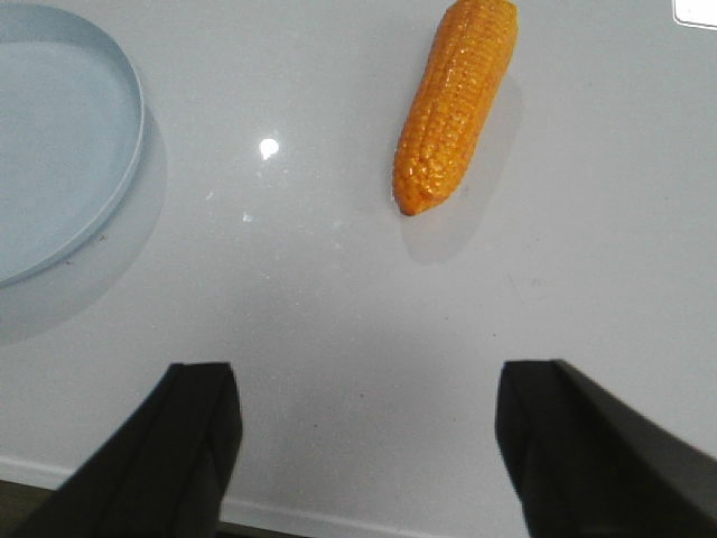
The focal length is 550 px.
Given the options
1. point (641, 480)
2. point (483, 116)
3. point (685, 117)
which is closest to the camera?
point (641, 480)

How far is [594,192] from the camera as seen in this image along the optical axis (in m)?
0.307

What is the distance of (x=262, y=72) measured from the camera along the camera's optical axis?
0.339m

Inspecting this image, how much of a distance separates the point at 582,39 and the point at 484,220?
0.142 metres

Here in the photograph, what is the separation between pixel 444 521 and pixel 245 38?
29.5 cm

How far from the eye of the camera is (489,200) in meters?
0.306

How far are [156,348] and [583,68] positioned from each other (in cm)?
29.2

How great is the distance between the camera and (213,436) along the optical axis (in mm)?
93

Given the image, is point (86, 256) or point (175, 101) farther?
point (175, 101)

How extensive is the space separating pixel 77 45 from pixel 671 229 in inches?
14.30

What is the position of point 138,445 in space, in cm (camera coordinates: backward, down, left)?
(-8.5, 2.9, 3.3)

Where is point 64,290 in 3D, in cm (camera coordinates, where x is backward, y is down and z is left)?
(-28.9, 1.8, 15.1)

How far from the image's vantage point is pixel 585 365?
27.2 centimetres

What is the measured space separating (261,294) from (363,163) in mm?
95

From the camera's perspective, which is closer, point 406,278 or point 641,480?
point 641,480

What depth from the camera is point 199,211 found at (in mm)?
305

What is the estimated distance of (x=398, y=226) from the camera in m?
0.300

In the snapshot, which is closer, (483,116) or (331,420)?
(331,420)

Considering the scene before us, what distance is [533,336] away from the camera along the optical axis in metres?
0.278

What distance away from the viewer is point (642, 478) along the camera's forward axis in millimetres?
74

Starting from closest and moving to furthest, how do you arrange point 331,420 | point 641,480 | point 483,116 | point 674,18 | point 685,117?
1. point 641,480
2. point 331,420
3. point 483,116
4. point 685,117
5. point 674,18

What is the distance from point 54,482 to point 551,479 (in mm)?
251

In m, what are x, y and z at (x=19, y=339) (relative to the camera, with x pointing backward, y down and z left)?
(-0.280, 0.042, 0.169)
